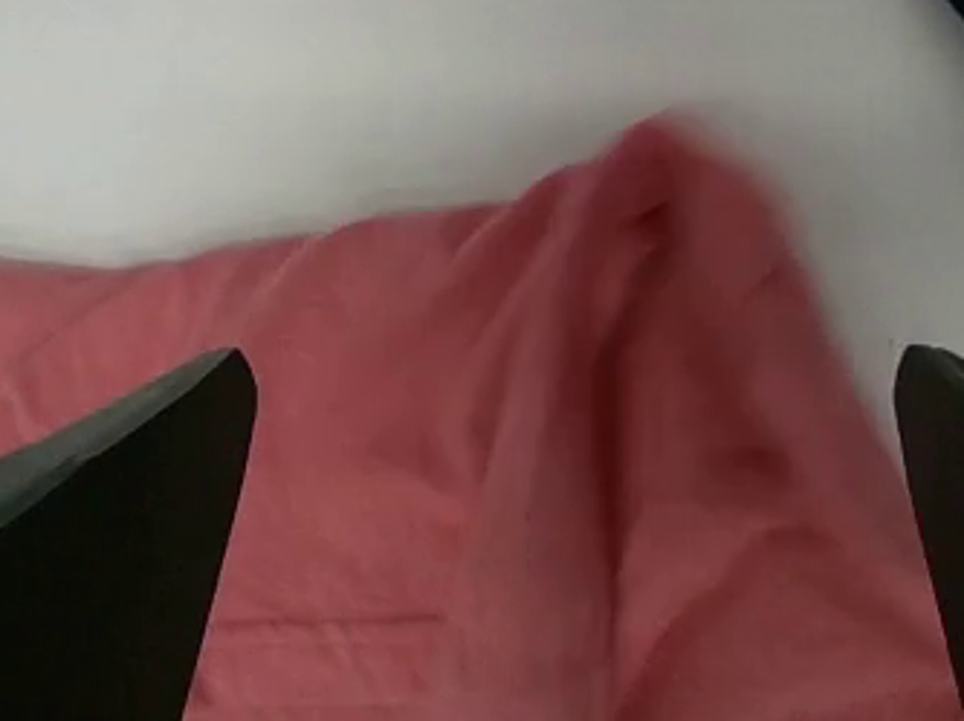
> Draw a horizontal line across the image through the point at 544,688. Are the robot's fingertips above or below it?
above
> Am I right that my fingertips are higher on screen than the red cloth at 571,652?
yes
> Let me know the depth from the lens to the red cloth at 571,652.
26.5 centimeters
